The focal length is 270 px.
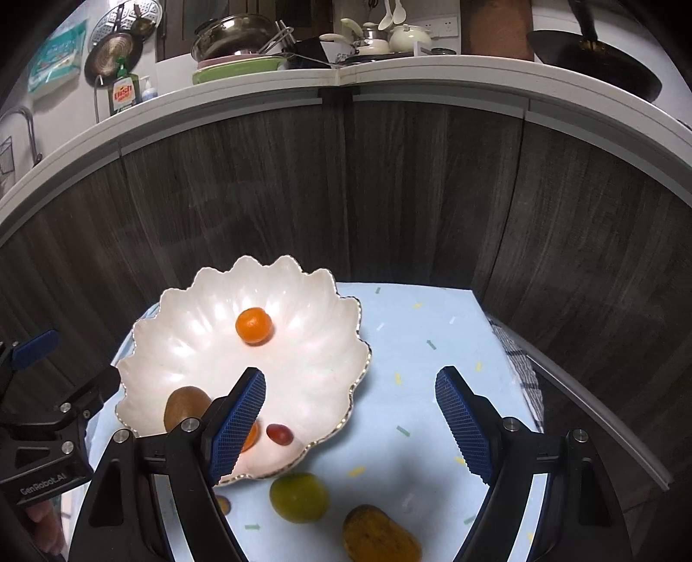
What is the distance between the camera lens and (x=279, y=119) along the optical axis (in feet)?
1.33

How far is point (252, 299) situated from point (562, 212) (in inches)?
16.14

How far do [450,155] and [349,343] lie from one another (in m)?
0.30

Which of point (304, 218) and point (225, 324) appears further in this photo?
point (304, 218)

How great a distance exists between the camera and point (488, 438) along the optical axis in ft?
0.21

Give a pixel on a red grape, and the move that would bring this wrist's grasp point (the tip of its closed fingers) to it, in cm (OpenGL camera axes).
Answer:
(279, 433), offset (-6.3, -8.3, -7.8)

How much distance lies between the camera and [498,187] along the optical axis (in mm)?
293

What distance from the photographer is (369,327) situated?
0.34 m

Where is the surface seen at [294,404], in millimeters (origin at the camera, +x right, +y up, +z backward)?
(-56, -109, -253)

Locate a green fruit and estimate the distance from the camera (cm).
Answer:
[299,497], 15.5 cm

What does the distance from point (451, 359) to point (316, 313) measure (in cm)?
16.8

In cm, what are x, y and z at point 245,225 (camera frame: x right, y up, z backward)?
(-20.9, 14.5, -49.1)

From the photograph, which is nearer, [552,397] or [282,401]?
[282,401]

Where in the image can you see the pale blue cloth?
(415, 346)

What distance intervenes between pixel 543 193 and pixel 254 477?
1.331ft

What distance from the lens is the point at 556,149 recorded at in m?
0.20

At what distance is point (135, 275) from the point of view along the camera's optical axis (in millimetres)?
388

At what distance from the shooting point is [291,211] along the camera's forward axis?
53.8 cm

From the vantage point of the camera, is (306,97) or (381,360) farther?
(306,97)

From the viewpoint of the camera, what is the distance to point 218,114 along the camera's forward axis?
33.5 centimetres
